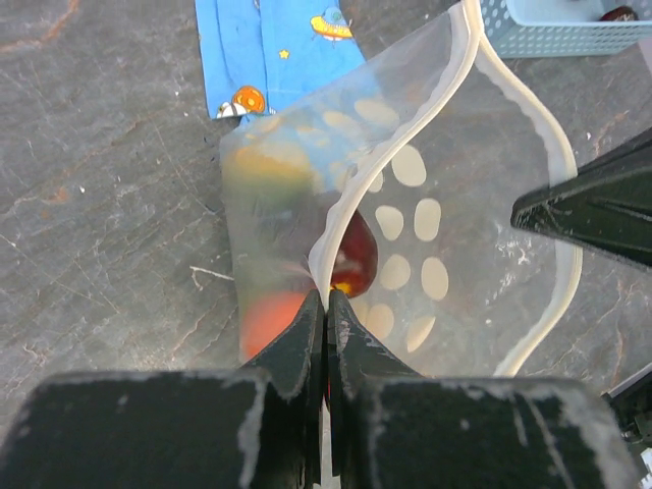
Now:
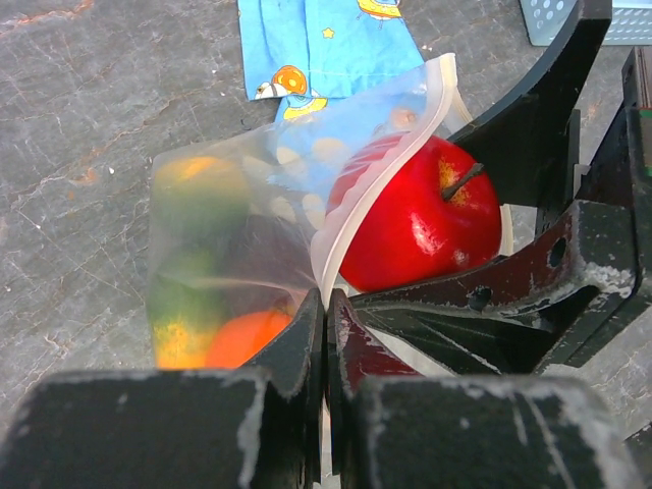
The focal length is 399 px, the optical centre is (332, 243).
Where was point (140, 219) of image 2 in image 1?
[111, 234]
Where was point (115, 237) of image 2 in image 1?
[88, 252]
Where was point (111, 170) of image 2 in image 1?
[82, 189]
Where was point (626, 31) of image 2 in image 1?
[560, 45]
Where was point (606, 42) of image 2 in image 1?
[546, 54]
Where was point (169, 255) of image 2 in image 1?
[139, 266]
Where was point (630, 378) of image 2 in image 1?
[573, 362]
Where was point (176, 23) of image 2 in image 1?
[140, 49]
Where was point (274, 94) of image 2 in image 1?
[234, 113]
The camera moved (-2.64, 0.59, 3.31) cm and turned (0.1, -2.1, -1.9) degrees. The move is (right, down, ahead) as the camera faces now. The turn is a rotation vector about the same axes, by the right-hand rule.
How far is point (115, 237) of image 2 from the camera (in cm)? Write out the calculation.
Match in image 1: (88, 252)
Lens distortion: small
Without the rotation = (88, 252) rotated by (-0.1, 2.1, 1.9) degrees = (107, 245)
Shift in x = 107 − 115 = -8 px, too small to triangulate
Depth ≈ 33.6 cm
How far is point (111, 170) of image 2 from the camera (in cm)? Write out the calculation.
Match in image 1: (82, 189)
Lens distortion: small
Without the rotation = (82, 189) rotated by (-0.1, 2.1, 1.9) degrees = (104, 183)
Shift in y = 183 − 170 = 13 px
Pixels from centre = 183 − 243 = -60 px
Depth = (focal length × move down − pixels from centre × move ahead) / shift = (399 × 0.59 − (-60) × 3.31) / 13 = (235.41 − (-198.6)) / 13 = 434.01 / 13 = 33.4 cm
